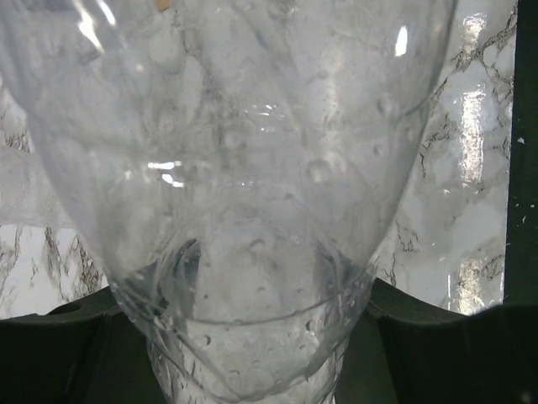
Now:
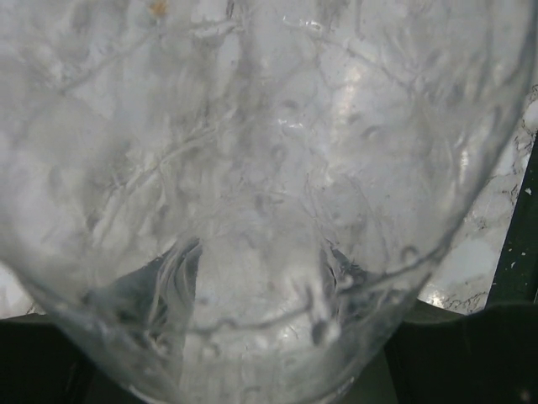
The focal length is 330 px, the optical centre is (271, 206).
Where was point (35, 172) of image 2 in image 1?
[34, 236]
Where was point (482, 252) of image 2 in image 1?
[488, 214]
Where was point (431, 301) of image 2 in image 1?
[447, 279]
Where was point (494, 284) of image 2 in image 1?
[508, 244]
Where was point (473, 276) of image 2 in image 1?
[485, 241]
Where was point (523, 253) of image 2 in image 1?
[532, 205]
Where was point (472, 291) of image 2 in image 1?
[487, 257]
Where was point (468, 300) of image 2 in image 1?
[486, 267]
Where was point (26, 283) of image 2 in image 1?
hidden
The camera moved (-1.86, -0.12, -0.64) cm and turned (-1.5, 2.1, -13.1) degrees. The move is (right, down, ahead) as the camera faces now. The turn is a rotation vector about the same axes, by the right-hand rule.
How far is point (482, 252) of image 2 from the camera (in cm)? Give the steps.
Match in image 1: (488, 214)
Lens distortion: small
Corrected for the turn = (488, 214) rotated by (1.5, -2.1, 13.1) degrees = (464, 252)
Parallax in x = 464 - 482 = -18 px
Pixels from centre = 464 - 271 = 193 px
Depth = (focal length * move right - pixels from centre * move ahead) / parallax = (330 * (-1.86) - 193 * (-0.64)) / (-18) = (-613.8 - (-123.52)) / (-18) = -490.28 / (-18) = 27.2 cm
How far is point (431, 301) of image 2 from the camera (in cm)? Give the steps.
Match in image 1: (447, 279)
Lens distortion: small
Corrected for the turn = (447, 279) rotated by (1.5, -2.1, 13.1) degrees = (411, 304)
Parallax in x = 411 - 431 = -20 px
Pixels from centre = 411 - 271 = 140 px
Depth = (focal length * move right - pixels from centre * move ahead) / parallax = (330 * (-1.86) - 140 * (-0.64)) / (-20) = (-613.8 - (-89.6)) / (-20) = -524.2 / (-20) = 26.2 cm
